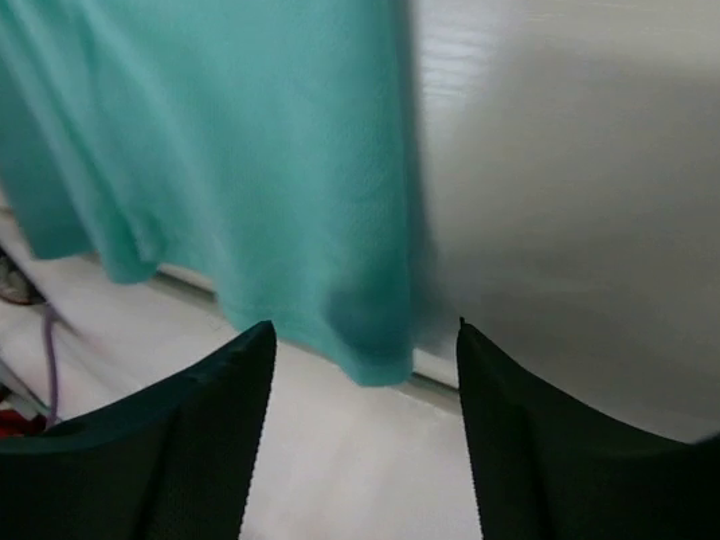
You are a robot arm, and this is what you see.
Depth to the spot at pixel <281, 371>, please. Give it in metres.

Measured from the camera, the spot at pixel <281, 371> is 0.231 m away.

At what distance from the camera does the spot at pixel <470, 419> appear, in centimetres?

Looking through the camera, the spot at pixel <470, 419> is about 12.3 cm away.

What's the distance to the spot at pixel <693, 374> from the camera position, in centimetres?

From the lens, the spot at pixel <693, 374> is about 11.5 cm away.

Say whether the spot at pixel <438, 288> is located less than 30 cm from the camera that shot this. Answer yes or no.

Yes.

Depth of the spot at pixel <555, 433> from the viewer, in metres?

The camera is separated from the spot at pixel <555, 433> by 0.072 m.

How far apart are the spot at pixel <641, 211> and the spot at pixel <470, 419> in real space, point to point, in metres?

Between the spot at pixel <641, 211> and the spot at pixel <470, 419>, the distance is 0.059 m.

